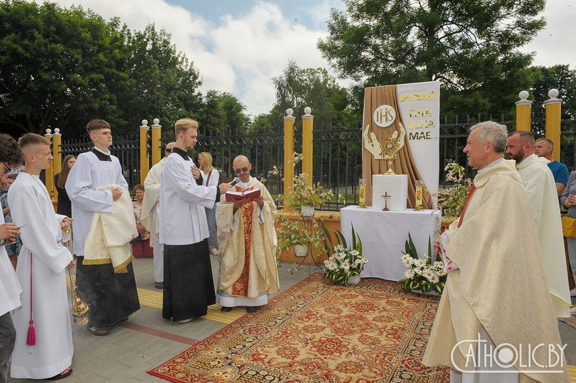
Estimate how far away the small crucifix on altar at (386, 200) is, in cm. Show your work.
Endpoints: (386, 191), (386, 211)
Real span ~ 29.9 cm
Span in pixels = 211 - 191 = 20 px
Focal length ~ 400 px
Distance = focal length * real span / span in pixels = 400 * 29.9 / 20 = 598.0 cm
